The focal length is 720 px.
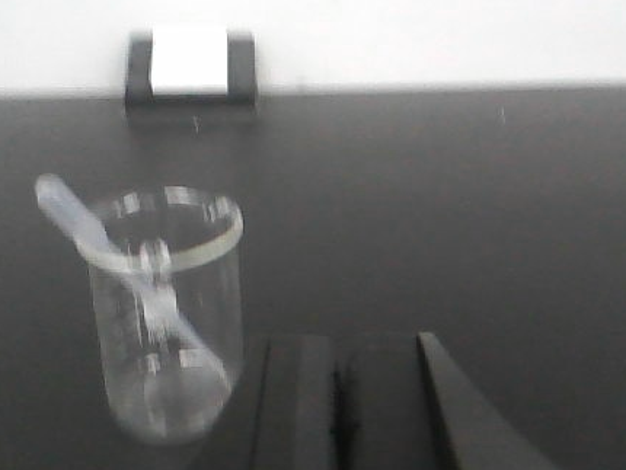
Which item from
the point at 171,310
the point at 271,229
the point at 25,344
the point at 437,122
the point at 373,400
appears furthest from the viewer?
the point at 437,122

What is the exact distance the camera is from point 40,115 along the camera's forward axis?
2.661ft

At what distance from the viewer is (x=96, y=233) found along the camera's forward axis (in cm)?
35.5

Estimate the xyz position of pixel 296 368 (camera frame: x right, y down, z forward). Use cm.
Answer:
(-0.2, 1.9, 10.5)

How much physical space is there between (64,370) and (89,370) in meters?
0.01

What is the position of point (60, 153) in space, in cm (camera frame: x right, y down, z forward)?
(-24.6, -8.0, 71.1)

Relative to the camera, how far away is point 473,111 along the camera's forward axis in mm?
815

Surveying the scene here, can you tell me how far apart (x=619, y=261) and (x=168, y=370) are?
1.082ft

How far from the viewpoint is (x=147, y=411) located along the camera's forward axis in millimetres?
356

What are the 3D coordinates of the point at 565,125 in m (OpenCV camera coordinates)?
(0.275, -0.119, 0.768)

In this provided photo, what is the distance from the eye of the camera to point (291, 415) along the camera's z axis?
0.09 metres

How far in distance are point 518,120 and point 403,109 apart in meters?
0.13

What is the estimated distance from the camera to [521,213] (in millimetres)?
579

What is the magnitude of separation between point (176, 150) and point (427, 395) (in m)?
0.65

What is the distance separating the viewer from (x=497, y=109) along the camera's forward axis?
0.82 m

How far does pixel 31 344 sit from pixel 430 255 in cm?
26.7

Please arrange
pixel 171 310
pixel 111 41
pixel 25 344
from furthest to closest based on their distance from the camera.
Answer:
pixel 111 41
pixel 25 344
pixel 171 310

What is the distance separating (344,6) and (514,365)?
0.58 metres

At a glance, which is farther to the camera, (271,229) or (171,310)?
(271,229)

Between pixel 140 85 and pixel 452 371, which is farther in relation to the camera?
pixel 140 85

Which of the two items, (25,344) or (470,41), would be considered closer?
(25,344)

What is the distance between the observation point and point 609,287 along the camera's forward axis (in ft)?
1.56

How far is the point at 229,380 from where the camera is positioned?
37.4cm
